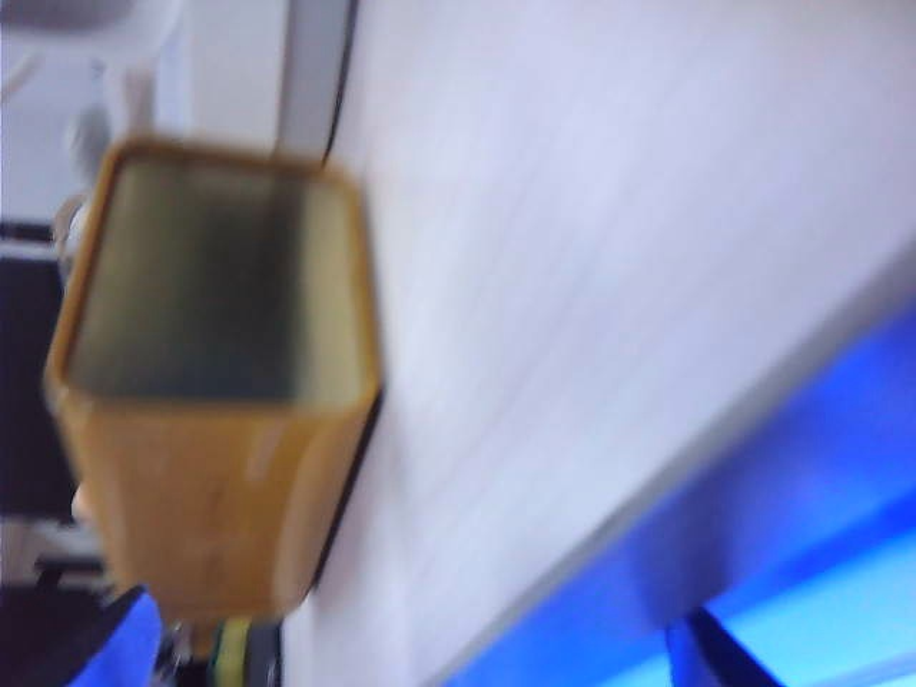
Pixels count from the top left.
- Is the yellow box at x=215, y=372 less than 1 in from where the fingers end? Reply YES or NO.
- NO
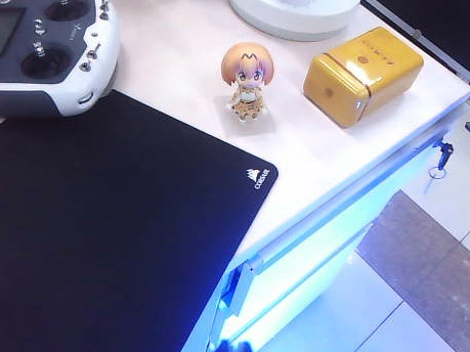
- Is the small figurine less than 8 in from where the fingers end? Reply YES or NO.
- NO
